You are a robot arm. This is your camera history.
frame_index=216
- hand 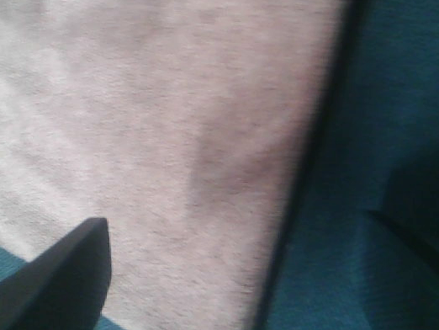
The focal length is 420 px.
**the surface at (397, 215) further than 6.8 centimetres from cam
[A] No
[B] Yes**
B

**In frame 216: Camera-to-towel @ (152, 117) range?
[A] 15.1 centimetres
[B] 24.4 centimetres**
A

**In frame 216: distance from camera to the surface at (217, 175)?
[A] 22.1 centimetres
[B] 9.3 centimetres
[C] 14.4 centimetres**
C

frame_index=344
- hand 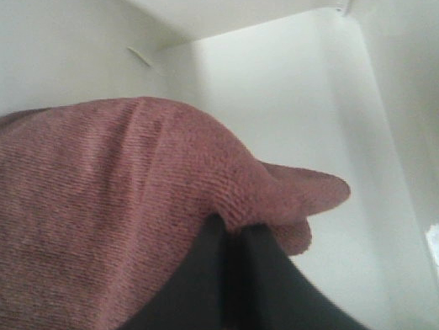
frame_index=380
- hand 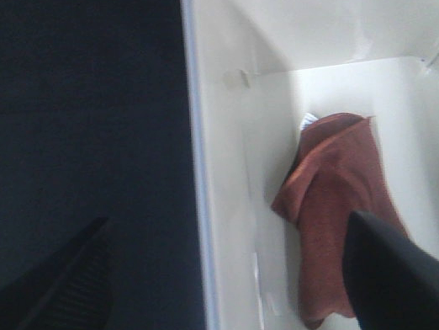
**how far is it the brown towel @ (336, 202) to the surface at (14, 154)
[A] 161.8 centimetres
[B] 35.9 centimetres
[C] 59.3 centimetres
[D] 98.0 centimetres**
B

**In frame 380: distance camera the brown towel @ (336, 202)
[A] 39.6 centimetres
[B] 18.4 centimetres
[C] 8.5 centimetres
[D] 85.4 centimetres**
A

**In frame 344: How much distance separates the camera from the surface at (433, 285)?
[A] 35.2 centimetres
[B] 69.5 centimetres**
A

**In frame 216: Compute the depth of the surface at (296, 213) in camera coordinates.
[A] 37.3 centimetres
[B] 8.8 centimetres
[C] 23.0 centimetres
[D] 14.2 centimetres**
D

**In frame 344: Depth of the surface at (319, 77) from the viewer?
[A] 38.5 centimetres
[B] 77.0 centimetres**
A

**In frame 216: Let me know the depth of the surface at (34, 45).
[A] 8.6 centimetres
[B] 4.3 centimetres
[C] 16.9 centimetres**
C

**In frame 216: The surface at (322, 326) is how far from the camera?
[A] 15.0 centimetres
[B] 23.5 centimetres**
A

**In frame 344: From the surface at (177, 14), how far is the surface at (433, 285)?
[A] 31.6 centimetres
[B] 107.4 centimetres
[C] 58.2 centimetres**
A

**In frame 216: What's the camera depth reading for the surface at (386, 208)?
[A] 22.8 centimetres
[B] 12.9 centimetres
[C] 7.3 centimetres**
B

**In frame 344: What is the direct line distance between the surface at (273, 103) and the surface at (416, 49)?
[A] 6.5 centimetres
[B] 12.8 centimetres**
B

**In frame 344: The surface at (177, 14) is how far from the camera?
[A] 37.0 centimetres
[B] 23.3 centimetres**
A

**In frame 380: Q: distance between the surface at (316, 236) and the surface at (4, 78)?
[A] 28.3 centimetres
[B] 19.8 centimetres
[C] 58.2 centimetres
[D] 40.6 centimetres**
D

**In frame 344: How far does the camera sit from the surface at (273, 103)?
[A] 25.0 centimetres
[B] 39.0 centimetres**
B

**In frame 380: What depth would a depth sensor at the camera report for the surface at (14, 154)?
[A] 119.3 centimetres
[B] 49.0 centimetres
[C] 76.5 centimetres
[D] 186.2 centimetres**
B

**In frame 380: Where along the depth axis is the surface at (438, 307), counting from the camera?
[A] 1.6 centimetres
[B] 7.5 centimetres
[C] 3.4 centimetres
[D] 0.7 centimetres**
B

